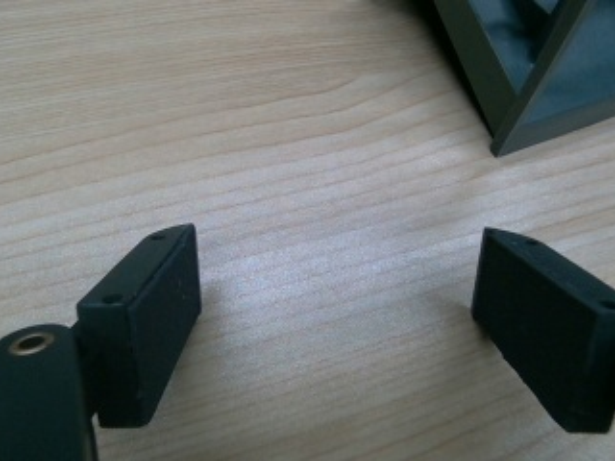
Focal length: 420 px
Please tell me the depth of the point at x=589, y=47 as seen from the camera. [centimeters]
Approx. 12.9 cm
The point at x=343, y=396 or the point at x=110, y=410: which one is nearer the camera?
The point at x=110, y=410
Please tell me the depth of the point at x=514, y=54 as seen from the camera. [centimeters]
Approx. 12.2 cm
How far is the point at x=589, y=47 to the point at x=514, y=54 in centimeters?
Approx. 2.8 cm
